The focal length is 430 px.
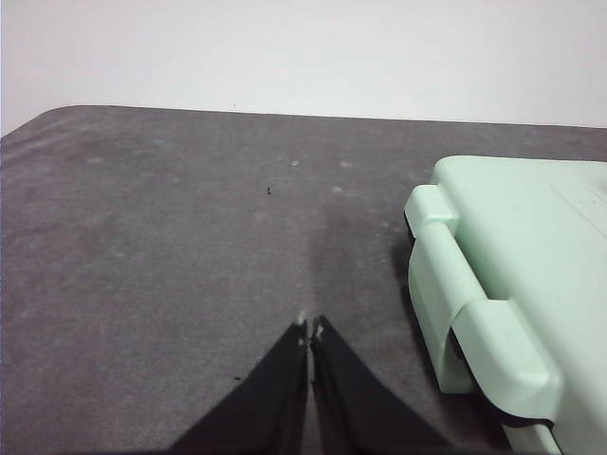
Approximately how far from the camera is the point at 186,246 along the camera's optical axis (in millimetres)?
364

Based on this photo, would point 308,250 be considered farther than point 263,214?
No

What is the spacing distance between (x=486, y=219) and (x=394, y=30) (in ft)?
1.56

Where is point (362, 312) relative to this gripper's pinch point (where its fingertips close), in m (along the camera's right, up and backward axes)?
(0.036, -0.031, -0.185)

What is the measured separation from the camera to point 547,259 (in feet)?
0.74

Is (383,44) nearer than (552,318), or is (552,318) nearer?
(552,318)

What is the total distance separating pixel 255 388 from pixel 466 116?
716mm

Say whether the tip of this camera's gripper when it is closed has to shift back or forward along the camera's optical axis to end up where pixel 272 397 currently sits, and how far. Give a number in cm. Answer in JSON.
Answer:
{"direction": "back", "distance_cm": 4.3}

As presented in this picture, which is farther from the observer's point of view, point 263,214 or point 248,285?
point 263,214

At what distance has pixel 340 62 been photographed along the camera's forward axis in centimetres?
65.8

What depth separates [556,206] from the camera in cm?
27.5

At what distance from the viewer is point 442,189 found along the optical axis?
0.31 m

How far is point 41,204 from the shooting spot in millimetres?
411

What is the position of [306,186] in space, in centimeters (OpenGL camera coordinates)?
(-0.4, 4.6, -47.5)

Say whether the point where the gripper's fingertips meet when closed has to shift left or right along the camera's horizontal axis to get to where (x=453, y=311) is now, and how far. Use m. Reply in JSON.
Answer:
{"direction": "right", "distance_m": 0.071}

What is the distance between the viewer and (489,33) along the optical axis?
645mm

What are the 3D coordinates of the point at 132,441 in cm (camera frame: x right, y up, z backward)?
(-9.0, -10.8, -21.9)

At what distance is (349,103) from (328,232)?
14.31 inches

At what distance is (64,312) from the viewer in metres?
0.29

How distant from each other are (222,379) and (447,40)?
1.965 feet

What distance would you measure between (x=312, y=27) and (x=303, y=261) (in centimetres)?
42.2

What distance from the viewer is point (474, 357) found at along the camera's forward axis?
0.637ft

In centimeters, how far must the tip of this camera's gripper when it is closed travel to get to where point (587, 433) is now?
11.5

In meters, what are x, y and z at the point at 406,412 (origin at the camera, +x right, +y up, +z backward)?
(0.017, -0.032, -0.075)

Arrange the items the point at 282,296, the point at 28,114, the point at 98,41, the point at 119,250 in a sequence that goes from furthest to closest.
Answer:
the point at 28,114 > the point at 98,41 > the point at 119,250 > the point at 282,296

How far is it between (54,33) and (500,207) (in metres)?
0.66

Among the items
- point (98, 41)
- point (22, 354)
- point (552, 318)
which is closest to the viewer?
point (552, 318)
